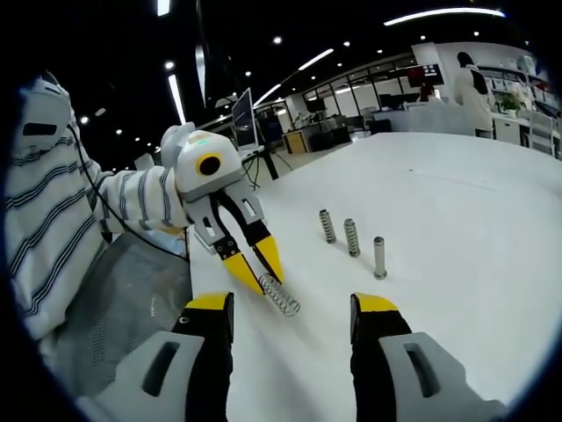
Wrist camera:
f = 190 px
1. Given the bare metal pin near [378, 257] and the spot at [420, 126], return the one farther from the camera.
the spot at [420, 126]
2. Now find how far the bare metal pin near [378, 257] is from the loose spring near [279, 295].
about 118 mm
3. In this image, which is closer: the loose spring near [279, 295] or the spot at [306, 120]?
the loose spring near [279, 295]
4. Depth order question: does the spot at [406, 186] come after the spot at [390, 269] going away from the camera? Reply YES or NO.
YES
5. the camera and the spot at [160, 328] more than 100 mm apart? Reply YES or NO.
YES
